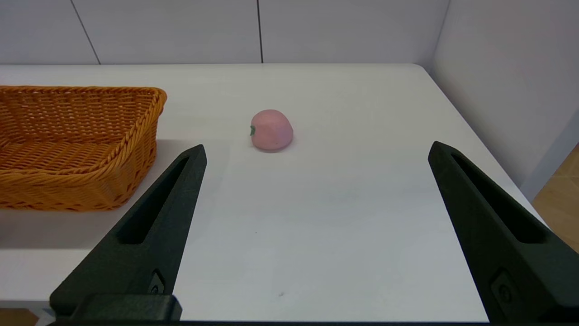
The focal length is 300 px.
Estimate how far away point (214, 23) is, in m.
0.616
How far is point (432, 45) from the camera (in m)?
0.617
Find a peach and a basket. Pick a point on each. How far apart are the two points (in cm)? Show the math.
Peach: at (271, 129), depth ≈ 42.7 cm
Basket: at (77, 144), depth ≈ 45.0 cm
Gap across the image ≈ 30.9 cm
Depth gap = 45.0 - 42.7 = 2.3 cm
Distance = √(gap across the image² + depth gap²) = √(30.9² + 2.3²) = 31.0 cm
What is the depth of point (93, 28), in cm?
63.2
